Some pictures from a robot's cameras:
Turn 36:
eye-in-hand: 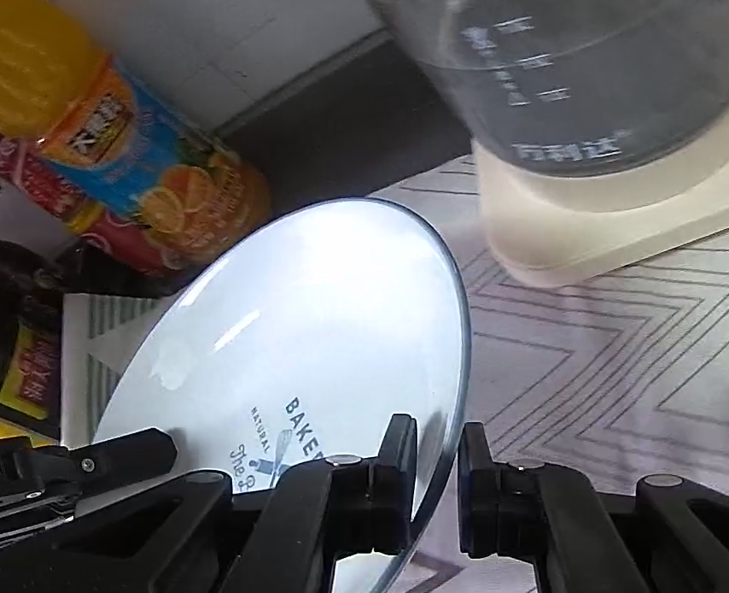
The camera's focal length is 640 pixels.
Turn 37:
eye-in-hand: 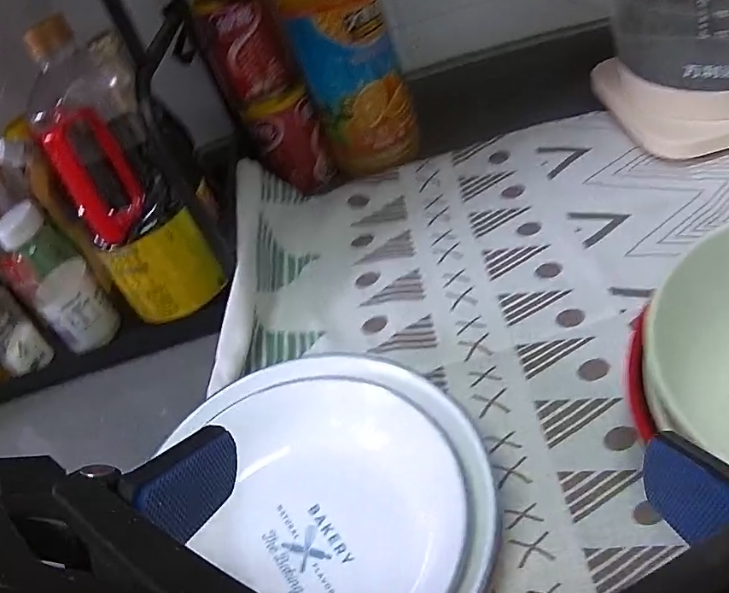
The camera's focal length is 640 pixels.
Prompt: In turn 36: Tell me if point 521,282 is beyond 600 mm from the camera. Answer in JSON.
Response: {"answer": false}

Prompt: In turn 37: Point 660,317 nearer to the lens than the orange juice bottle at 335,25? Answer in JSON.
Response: {"answer": true}

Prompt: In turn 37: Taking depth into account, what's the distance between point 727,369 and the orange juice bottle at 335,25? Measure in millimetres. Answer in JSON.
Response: {"answer_mm": 352}

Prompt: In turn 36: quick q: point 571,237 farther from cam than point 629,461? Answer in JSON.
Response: {"answer": true}

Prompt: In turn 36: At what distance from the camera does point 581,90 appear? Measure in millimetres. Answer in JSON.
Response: {"answer_mm": 187}

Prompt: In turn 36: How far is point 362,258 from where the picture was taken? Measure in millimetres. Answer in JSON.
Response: {"answer_mm": 186}

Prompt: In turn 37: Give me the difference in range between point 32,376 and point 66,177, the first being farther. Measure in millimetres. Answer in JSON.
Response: {"answer_mm": 108}

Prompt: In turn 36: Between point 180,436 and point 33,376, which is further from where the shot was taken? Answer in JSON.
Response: {"answer": "point 33,376"}

